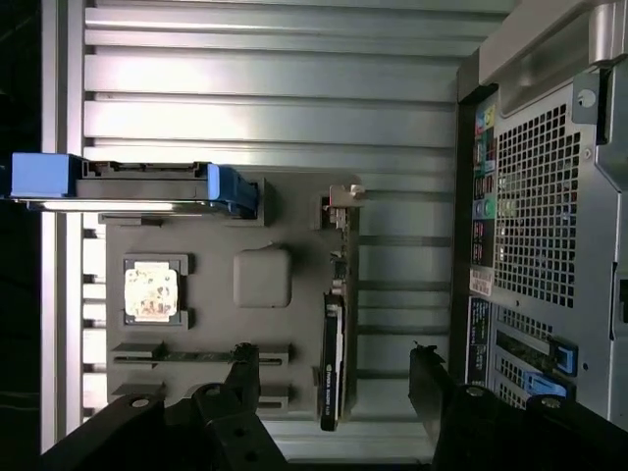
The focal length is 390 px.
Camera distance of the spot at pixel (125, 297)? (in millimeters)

317 millimeters or so.

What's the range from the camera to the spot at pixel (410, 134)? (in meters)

The depth is 0.335 meters.

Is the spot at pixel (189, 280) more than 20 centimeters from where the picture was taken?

yes

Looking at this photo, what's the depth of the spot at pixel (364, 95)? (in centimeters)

About 33.4 centimeters from the camera.

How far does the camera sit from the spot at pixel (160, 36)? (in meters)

0.333 meters from the camera.

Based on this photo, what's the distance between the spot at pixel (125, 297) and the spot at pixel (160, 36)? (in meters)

approx 0.226 meters

